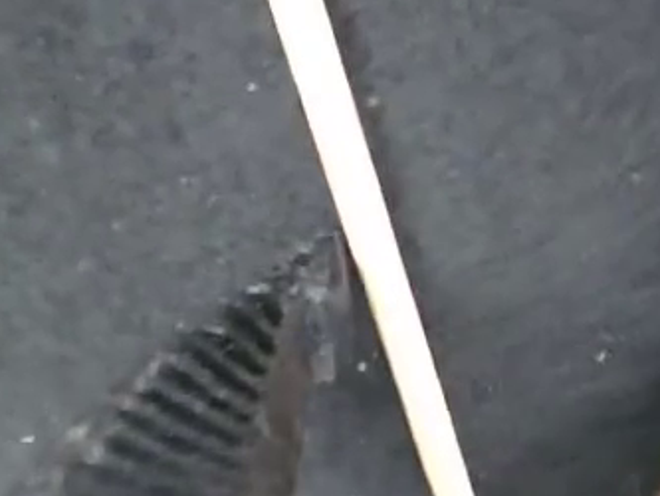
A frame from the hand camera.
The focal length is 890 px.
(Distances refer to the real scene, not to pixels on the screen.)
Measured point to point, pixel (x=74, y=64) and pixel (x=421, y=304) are 5.6 cm apart.
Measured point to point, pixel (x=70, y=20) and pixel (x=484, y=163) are 5.5 cm apart.
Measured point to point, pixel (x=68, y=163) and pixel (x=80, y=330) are 2.5 cm apart.
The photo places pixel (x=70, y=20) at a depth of 11.2 cm.
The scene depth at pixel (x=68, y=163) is 12.0 cm.
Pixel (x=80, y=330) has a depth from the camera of 13.1 cm.
